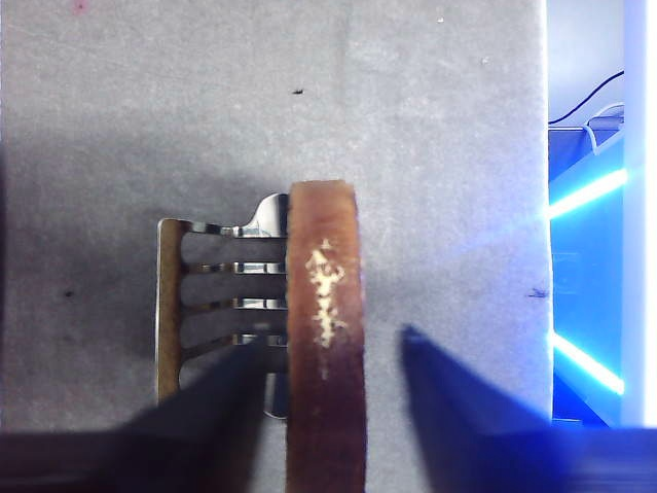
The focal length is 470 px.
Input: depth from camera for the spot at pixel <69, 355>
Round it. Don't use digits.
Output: twenty-six centimetres
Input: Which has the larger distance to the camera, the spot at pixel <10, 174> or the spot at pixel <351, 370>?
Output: the spot at pixel <10, 174>
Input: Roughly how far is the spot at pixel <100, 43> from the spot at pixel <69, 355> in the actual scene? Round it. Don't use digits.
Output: seventeen centimetres
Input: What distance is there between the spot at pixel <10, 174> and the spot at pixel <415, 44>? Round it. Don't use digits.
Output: twenty-four centimetres
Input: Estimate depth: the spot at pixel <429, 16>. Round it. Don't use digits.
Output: twenty-four centimetres
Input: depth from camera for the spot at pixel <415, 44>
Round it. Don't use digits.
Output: twenty-five centimetres
